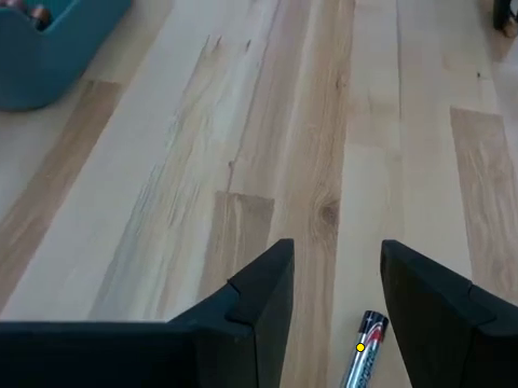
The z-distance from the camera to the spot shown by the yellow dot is 7.3 in.
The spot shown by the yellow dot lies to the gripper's right.
